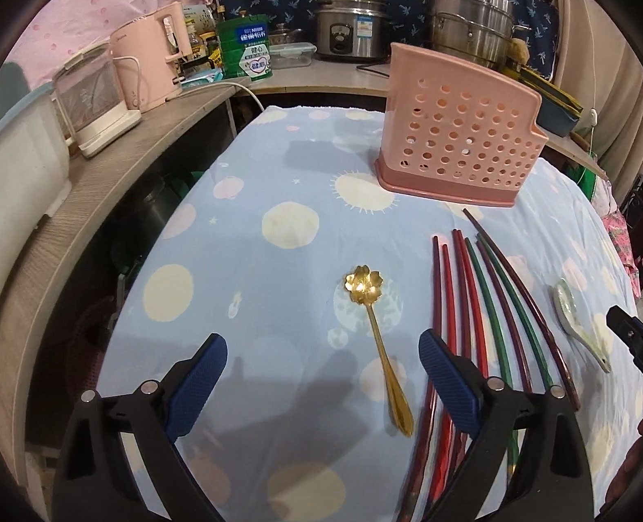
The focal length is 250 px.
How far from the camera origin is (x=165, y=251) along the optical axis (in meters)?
0.20

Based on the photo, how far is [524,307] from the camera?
0.17 meters

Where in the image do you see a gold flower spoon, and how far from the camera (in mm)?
(375, 323), 166 mm

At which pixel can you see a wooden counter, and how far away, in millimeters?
(115, 168), 236 millimeters

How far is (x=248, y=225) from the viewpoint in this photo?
0.699 feet

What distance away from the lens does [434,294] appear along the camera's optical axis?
178 mm

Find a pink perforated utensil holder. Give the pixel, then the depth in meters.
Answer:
(459,131), 0.180 meters

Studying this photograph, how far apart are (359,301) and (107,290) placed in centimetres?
56.2

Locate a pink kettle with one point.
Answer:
(153, 73)

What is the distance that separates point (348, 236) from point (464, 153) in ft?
0.48

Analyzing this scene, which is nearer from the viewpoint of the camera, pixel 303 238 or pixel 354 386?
pixel 354 386

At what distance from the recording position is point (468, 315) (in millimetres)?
163

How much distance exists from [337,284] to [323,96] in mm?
463

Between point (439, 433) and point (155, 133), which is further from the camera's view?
point (155, 133)

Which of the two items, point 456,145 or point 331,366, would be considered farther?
point 456,145

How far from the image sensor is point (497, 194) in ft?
0.77

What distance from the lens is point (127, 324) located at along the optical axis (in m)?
0.16

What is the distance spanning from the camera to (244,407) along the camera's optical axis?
0.438 ft

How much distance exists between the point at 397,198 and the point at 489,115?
12.7 cm

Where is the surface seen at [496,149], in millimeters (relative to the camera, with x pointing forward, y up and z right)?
(186, 110, 173)

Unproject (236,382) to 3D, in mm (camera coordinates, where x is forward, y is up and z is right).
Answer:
(142, -79, -55)
